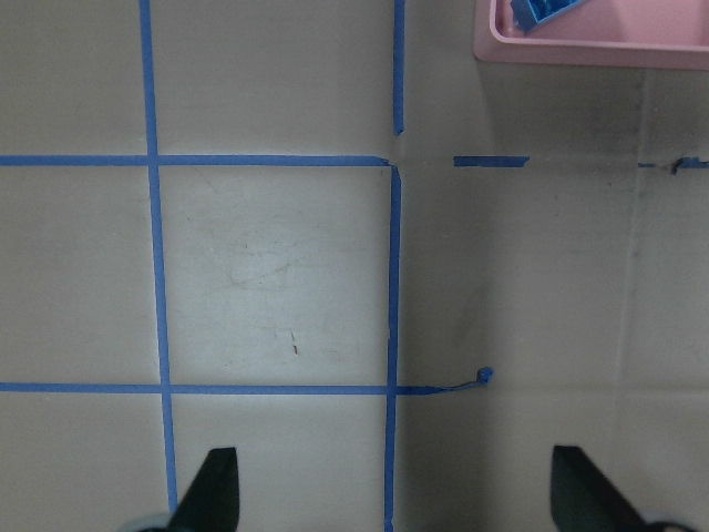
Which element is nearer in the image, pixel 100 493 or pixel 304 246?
pixel 304 246

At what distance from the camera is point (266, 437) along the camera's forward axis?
1.826 ft

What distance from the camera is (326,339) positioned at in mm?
537

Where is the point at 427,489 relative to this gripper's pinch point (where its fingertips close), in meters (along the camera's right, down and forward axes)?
(0.063, 0.190, 0.407)

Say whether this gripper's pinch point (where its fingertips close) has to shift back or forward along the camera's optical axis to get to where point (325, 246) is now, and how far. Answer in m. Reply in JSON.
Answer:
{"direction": "forward", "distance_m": 0.359}

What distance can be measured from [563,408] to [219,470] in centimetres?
50.2

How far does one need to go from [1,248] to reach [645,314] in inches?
26.21

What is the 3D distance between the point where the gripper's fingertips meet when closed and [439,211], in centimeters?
37.7

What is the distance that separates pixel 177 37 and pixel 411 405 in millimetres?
436

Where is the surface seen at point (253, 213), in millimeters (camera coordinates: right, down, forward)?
(-107, -52, 514)

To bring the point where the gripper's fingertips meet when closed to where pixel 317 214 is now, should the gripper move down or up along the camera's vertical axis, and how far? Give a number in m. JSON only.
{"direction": "up", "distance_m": 0.109}

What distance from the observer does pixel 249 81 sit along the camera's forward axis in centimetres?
49.3

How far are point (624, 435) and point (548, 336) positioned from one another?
5.64 inches

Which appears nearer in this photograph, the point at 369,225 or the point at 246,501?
the point at 369,225

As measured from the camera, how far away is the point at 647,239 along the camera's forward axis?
518 mm

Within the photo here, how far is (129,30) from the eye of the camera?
0.48 m

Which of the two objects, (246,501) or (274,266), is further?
(246,501)

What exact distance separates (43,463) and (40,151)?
0.34m

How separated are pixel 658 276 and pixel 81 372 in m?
0.61

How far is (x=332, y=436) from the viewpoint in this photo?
55.6cm

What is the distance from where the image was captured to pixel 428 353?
539mm

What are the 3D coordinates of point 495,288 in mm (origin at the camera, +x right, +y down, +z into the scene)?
(140, 24, 527)

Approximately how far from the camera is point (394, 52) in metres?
0.49

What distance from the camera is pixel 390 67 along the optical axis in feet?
1.61

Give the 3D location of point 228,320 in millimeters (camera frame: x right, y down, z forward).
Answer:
(-136, 58, 534)
